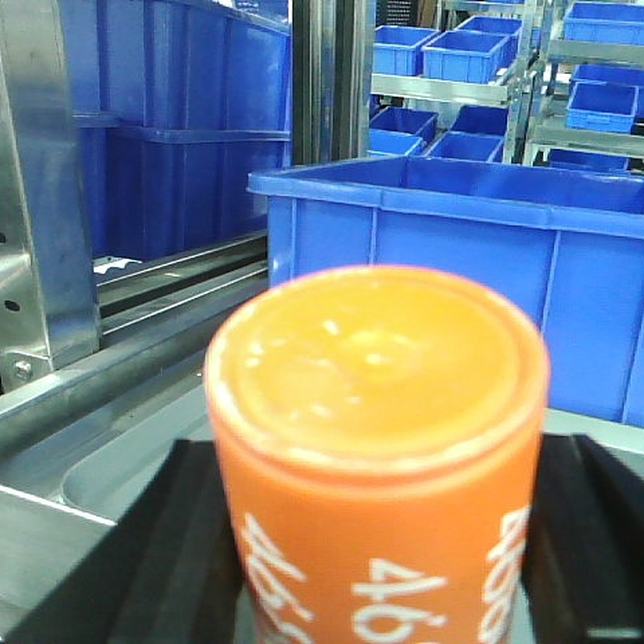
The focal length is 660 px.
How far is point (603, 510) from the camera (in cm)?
9.2
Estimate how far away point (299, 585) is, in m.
0.084
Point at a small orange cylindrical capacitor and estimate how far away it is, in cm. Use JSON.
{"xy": [376, 404], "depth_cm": 8.0}
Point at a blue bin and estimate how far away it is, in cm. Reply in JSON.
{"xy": [486, 262], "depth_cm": 50.2}
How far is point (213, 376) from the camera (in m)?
0.086
